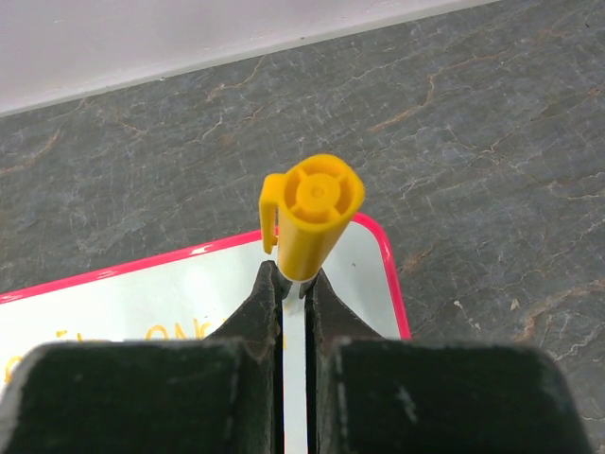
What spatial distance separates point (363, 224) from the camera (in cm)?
20.0

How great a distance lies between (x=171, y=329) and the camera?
8.62 inches

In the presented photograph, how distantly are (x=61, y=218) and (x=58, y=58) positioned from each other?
258 mm

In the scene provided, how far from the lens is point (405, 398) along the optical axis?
0.032 meters

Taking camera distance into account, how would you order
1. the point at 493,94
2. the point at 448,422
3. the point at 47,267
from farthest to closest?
the point at 47,267 → the point at 493,94 → the point at 448,422

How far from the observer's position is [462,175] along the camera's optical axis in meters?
0.386

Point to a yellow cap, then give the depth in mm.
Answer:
[315, 210], 60 mm

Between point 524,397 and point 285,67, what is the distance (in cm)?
53.5

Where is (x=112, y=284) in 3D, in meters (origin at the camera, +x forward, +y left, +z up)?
(0.217, 0.111, -0.033)

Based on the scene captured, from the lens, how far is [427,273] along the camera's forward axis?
357 millimetres

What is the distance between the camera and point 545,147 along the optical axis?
0.378 meters

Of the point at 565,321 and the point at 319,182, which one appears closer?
the point at 319,182

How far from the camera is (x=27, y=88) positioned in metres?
0.610

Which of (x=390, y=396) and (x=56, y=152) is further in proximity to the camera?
(x=56, y=152)

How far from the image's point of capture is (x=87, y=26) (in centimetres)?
51.8

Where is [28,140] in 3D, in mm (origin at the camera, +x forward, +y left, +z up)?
(585, 436, 140)

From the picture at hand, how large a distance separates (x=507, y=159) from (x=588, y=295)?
0.489 ft

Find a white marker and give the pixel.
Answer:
[295,378]

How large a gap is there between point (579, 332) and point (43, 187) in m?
0.670
